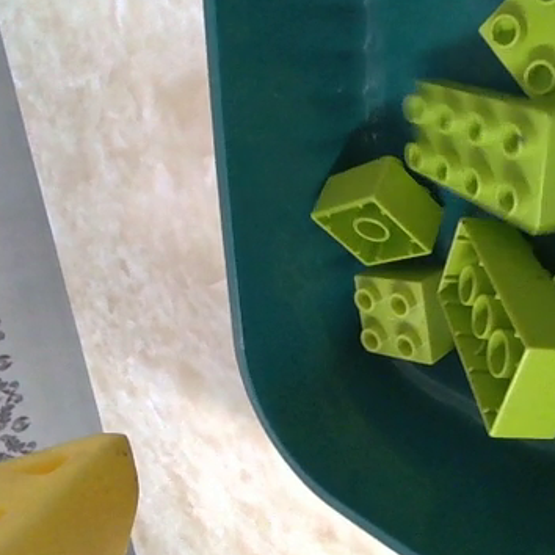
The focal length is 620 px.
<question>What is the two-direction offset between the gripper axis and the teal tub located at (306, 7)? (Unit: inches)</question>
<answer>left by 0.6, up by 2.0</answer>
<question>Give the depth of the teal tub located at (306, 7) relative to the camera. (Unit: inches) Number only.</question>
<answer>8.0</answer>
